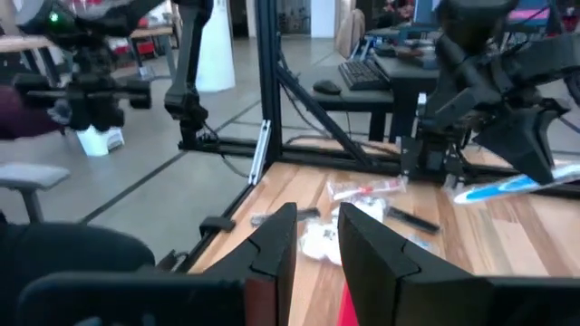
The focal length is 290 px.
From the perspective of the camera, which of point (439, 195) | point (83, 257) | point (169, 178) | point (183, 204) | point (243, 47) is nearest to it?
point (439, 195)

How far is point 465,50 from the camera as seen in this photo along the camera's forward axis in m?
0.334

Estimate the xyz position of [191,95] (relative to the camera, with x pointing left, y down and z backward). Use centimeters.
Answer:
(24.2, -16.9, -72.5)

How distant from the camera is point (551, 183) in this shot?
29.3 cm

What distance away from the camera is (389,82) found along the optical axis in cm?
103.3

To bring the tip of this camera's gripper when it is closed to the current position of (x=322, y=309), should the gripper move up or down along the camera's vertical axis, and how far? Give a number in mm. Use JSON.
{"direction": "down", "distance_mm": 168}

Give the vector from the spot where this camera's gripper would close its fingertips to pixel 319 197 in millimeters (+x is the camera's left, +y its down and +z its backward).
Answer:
(-50, 50, -484)

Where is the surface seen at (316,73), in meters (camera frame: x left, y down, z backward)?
(-0.123, -0.406, -1.325)

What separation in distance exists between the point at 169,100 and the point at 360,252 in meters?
0.735

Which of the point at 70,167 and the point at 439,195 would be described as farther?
the point at 70,167

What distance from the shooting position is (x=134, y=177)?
2.346 metres

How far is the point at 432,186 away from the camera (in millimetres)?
613

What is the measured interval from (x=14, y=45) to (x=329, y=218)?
9.995 feet

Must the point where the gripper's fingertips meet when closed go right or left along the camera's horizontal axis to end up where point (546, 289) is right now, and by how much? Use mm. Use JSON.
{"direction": "right", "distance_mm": 20}

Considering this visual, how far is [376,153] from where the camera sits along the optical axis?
71.1 centimetres

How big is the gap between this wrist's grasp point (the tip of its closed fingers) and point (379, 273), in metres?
0.044

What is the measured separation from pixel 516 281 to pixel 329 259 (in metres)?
0.422

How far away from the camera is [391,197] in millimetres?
583

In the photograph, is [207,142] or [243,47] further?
[243,47]

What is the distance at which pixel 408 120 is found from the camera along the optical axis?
3.227 ft

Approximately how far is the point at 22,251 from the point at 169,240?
0.978m

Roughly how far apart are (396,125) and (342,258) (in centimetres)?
98.8

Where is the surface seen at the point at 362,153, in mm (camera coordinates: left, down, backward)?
(-166, -23, -662)

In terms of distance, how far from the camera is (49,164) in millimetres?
2589

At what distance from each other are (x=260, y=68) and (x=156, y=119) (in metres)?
3.343

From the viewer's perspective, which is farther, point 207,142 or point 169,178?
point 169,178

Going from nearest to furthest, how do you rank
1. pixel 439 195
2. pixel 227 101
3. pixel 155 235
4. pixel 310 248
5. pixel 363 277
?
1. pixel 363 277
2. pixel 310 248
3. pixel 439 195
4. pixel 155 235
5. pixel 227 101
